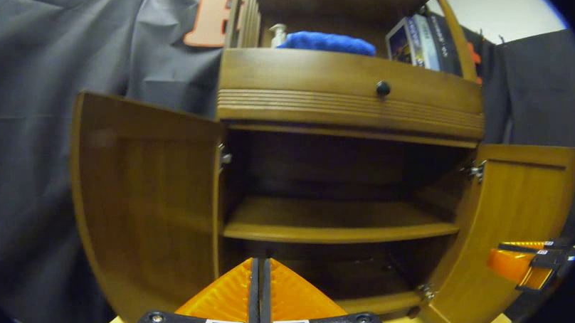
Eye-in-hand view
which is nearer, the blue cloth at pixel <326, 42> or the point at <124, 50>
the blue cloth at pixel <326, 42>
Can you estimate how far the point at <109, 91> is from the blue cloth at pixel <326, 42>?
approximately 54.3 centimetres
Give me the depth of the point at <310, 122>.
approximately 28.4 centimetres
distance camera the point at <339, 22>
approximately 46.8 centimetres
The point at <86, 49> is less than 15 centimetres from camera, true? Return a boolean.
false
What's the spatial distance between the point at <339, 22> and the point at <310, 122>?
approximately 40.4 centimetres
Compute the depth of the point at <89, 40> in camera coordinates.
approximately 36.3 centimetres
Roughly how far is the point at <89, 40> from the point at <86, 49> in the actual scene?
approximately 3.8 centimetres
